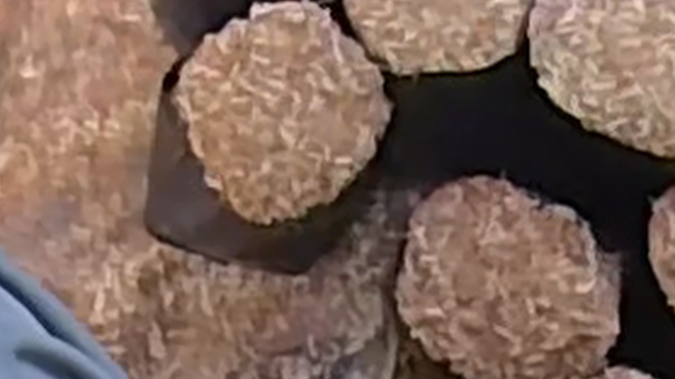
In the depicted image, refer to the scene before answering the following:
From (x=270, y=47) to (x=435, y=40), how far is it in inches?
2.87

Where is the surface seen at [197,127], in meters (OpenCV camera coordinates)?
(-0.058, -0.026, 0.609)

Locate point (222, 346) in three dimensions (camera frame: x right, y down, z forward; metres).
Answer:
(-0.056, 0.075, 0.703)

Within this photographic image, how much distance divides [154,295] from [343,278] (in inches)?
3.65

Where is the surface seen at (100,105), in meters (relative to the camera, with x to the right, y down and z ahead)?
(-0.119, -0.042, 0.735)

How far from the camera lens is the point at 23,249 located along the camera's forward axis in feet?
2.308

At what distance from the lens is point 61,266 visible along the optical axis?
2.302 ft

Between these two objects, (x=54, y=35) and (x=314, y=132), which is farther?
(x=54, y=35)

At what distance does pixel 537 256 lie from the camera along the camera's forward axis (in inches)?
24.16

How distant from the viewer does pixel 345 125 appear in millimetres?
615

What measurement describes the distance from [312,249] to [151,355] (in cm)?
9.3

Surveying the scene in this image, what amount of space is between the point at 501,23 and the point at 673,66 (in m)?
0.075

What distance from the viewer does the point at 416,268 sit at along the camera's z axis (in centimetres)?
61.8

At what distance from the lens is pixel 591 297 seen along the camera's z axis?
61.0cm

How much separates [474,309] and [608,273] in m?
0.058

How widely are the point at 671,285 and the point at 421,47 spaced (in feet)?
0.476

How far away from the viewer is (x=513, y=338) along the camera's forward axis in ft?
1.995

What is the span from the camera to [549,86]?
62.9 centimetres

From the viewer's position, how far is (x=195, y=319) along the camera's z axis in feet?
2.318

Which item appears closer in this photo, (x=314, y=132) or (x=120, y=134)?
(x=314, y=132)
